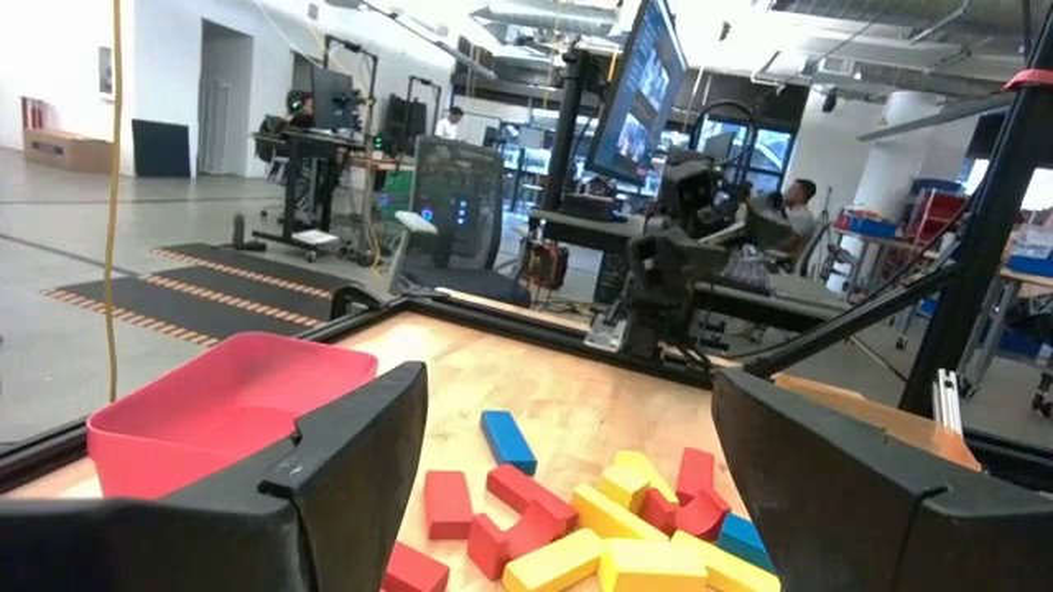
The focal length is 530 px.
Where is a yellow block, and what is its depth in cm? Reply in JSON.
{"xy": [561, 564], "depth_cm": 34.2}
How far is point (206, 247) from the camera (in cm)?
401.2
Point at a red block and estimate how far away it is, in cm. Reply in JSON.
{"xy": [448, 502], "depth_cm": 38.4}
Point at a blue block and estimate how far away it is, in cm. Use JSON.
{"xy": [505, 441], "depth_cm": 47.9}
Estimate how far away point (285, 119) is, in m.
4.166
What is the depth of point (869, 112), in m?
4.937
